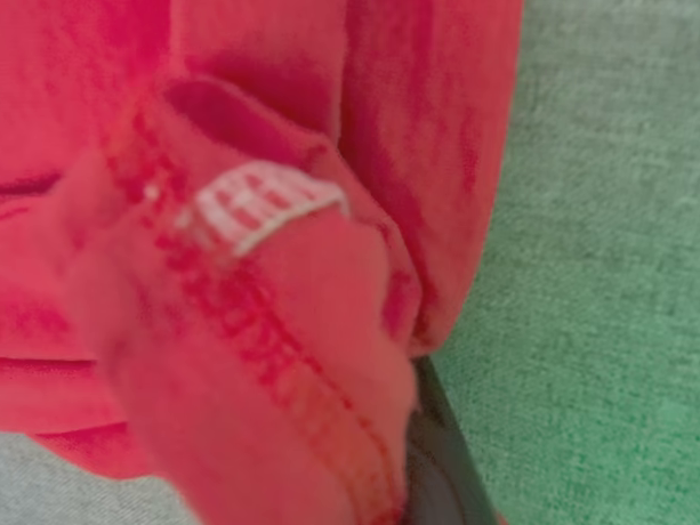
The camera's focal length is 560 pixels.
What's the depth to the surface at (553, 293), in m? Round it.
0.07 m
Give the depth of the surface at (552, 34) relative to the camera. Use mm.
62 mm
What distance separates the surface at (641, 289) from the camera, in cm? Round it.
7 cm
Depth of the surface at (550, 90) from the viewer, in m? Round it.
0.06 m
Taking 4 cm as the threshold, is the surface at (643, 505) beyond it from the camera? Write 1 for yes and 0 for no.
1
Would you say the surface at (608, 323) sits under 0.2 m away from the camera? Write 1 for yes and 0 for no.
1
